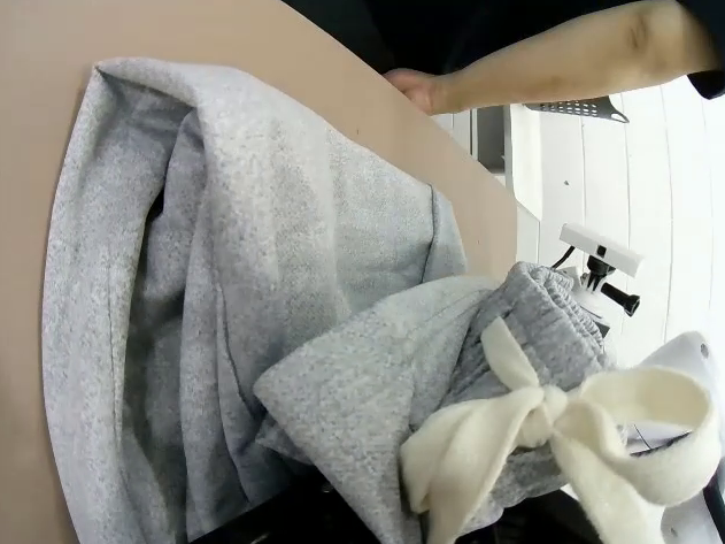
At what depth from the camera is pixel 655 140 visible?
1.353 meters

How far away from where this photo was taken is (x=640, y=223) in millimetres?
1420

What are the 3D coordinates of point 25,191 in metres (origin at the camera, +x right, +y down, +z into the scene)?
(-0.088, -0.021, 0.082)

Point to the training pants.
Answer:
[279,296]

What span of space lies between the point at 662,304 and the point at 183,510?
182.8 centimetres

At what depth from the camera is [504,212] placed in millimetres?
598

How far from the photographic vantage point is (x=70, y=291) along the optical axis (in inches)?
3.75

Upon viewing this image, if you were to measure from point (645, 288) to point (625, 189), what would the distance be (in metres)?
0.412

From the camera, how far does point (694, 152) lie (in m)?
1.276

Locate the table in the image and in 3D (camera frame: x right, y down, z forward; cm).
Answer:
(29, 66), at (-8.9, -5.6, 7.5)

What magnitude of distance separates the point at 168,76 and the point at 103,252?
0.176 ft

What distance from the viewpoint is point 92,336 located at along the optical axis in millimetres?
100

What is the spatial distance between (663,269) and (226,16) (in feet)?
5.910

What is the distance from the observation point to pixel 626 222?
4.748 ft

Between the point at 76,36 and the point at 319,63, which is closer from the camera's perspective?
the point at 76,36

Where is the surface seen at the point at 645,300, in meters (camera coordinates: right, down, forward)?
(1.165, 0.115, 1.435)

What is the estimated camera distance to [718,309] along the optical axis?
4.197 ft

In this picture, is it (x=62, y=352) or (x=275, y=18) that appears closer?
(x=62, y=352)

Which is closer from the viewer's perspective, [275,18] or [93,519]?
[93,519]
